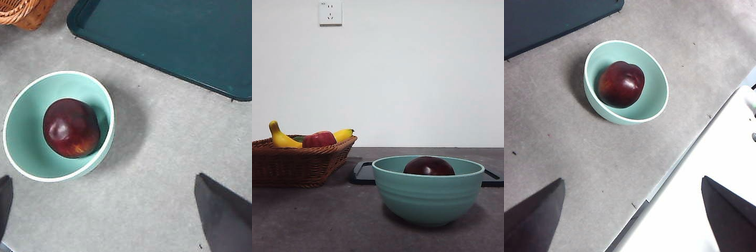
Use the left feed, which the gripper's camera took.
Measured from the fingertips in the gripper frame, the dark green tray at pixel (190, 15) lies four inches right, one inch up and twelve inches forward.
